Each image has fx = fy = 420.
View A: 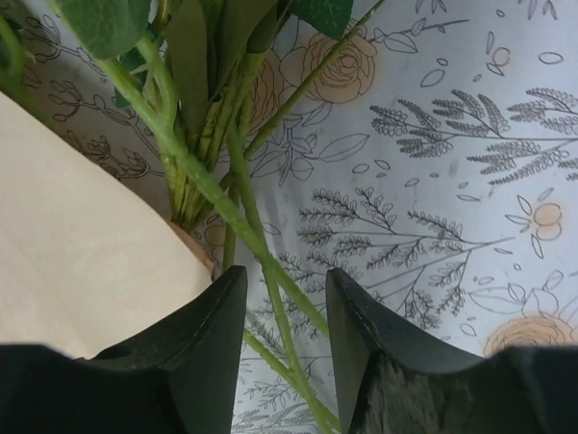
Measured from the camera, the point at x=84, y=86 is 163 millimeters away.
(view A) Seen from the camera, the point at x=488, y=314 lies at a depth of 192 millimeters.
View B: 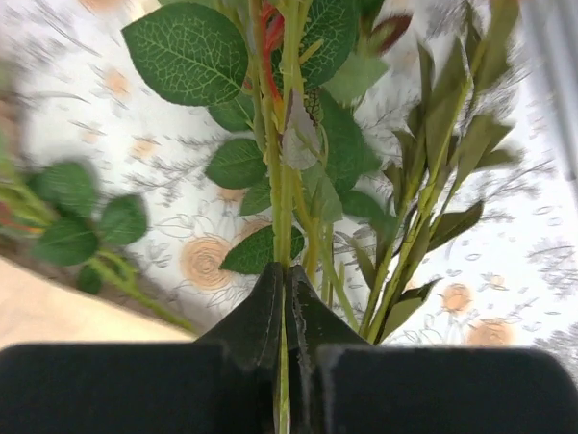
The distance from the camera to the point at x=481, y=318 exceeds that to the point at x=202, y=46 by 107 millimeters.
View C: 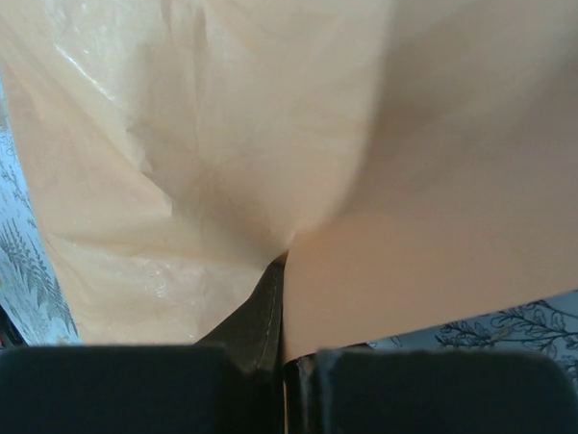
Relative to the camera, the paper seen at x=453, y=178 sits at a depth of 110 millimeters.
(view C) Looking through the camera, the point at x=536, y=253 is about 101 millimeters away.
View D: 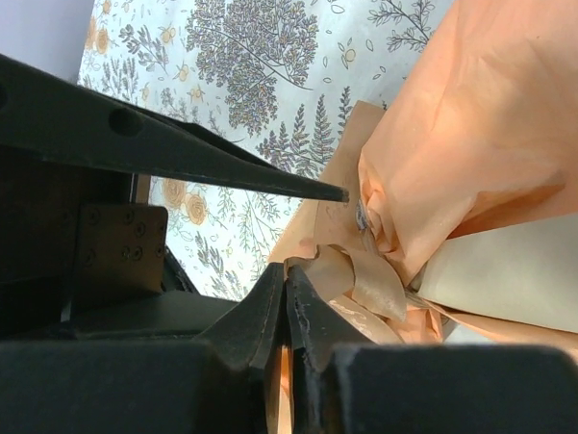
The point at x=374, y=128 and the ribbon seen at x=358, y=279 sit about 81 millimeters from each other.
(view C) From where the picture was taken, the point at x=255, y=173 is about 154 millimeters away.
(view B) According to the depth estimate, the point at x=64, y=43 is 283 millimeters from the camera.
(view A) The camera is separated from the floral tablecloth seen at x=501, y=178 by 163 millimeters.
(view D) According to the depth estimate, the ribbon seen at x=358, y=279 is 184 millimeters from the camera.
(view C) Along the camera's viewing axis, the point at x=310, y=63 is 123 millimeters out.
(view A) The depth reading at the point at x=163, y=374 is 53 millimeters.
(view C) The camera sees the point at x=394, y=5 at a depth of 99 millimeters.
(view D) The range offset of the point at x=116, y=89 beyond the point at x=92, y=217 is 320 millimeters.
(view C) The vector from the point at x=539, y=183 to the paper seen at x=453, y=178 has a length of 20 millimeters.
